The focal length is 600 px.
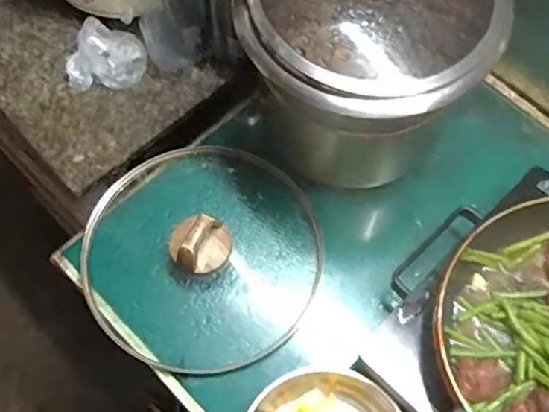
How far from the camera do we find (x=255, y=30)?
1.911ft

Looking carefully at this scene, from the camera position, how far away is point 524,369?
1.886ft

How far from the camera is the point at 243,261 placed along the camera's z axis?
0.696 m

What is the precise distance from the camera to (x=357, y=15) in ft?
1.839

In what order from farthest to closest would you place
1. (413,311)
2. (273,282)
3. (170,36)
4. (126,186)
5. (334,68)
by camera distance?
(170,36) → (126,186) → (273,282) → (413,311) → (334,68)

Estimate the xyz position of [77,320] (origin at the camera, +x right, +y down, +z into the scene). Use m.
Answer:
(-0.522, 0.304, 1.551)

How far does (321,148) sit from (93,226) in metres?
0.302

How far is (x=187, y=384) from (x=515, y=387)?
34.7 cm

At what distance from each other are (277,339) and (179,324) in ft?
0.372

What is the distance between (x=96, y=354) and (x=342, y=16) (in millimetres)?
1218

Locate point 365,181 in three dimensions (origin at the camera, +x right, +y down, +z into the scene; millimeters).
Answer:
(117, -30, 777)

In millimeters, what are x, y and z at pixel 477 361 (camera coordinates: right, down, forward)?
(202, 156, 584)

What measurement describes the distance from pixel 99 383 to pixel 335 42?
1202 mm

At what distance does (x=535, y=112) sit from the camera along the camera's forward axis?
82.5 centimetres

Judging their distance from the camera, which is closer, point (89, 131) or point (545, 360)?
point (545, 360)

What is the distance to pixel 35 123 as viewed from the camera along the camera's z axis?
837mm

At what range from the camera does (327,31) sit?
558 mm

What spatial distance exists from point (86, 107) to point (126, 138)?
0.088 metres

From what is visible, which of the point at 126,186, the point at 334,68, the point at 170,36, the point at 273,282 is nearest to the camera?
the point at 334,68

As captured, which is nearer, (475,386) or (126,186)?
(475,386)

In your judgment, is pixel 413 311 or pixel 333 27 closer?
pixel 333 27

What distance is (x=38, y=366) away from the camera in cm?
150.6

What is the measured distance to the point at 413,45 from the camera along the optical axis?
0.557 meters
